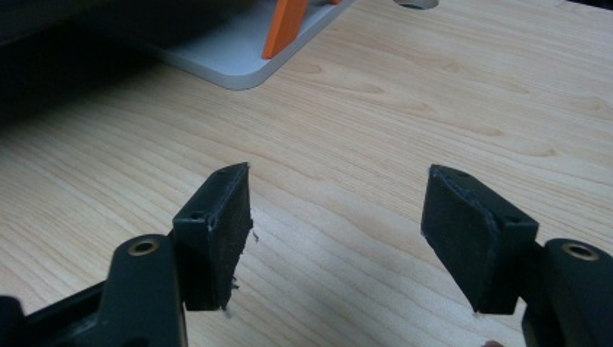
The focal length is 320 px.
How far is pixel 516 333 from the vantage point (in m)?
0.136

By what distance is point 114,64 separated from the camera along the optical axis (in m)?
0.240

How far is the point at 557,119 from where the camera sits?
222 millimetres

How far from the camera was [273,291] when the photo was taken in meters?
0.143

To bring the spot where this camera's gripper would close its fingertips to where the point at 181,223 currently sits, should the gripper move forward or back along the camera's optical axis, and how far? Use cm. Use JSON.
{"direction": "back", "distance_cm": 4.5}

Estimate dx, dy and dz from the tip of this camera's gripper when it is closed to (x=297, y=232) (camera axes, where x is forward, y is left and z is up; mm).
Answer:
(49, 13, -24)

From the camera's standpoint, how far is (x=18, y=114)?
20.4cm

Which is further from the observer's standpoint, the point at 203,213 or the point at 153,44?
the point at 153,44

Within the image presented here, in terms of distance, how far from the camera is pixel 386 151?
0.198 meters

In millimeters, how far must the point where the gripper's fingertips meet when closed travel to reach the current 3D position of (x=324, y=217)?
57

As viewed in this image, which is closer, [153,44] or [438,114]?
[438,114]

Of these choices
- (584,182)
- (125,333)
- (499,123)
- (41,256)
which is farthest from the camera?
(499,123)

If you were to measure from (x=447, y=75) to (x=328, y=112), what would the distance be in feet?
0.351

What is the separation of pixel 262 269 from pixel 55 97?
0.632 ft

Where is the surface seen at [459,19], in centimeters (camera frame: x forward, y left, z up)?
(30.5, -15.0, 15.0)

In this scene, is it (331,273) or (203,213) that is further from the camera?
(331,273)

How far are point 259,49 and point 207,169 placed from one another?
0.112 metres

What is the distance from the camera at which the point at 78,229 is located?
15.7 cm

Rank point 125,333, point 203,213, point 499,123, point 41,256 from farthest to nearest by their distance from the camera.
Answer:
1. point 499,123
2. point 41,256
3. point 203,213
4. point 125,333

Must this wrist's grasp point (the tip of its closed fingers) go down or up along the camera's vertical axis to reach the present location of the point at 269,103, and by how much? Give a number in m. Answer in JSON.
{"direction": "up", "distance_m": 0.055}

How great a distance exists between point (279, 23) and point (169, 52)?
0.287 feet

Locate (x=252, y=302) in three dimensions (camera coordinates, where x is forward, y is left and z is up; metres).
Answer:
(0.139, 0.024, -0.058)

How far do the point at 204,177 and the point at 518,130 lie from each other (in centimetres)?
20.8

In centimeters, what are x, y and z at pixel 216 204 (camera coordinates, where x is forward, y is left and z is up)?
(7.4, 2.1, -0.7)

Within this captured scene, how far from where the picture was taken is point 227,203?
78 millimetres

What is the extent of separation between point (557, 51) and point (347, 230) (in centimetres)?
26.9

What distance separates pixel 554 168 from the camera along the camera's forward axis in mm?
195
